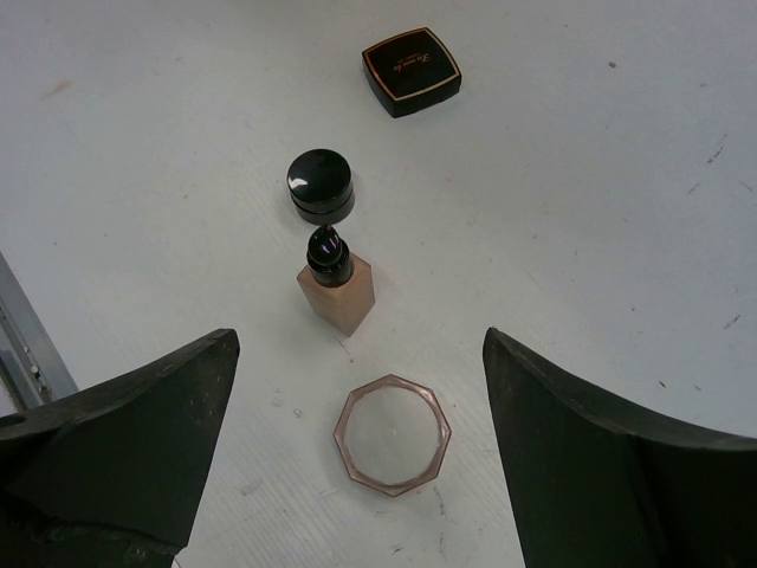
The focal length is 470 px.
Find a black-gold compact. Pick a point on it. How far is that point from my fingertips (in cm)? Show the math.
Where the fingertips would meet: at (359, 342), depth ~ 14.9 cm
Black-gold compact: at (411, 71), depth ~ 36.9 cm
Ahead = object depth - fingertip depth = 36.9 - 14.9 = 22.0 cm
Right of the fingertips ~ 3.2 cm
Down from the fingertips ~ -19.2 cm
Straight-line distance = sqrt(ahead**2 + right**2 + down**2) = sqrt(22.0**2 + 3.2**2 + (-19.2)**2) = 29.4 cm
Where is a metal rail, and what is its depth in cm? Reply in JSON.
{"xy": [30, 337], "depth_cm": 32.5}
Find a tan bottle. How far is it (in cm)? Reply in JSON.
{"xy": [336, 284], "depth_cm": 25.1}
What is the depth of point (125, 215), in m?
0.35
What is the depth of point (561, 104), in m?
0.38
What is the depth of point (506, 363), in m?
0.13
